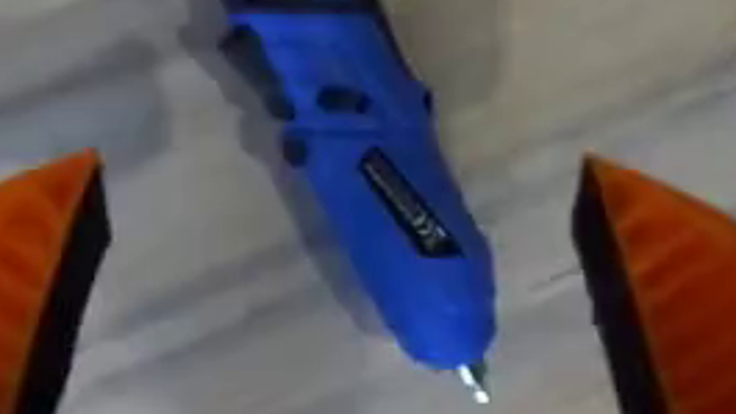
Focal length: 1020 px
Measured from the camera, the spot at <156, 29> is 13 inches away.
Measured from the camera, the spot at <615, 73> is 16 inches away.
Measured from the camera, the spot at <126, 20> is 13 inches away.
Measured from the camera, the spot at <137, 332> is 14 inches away.
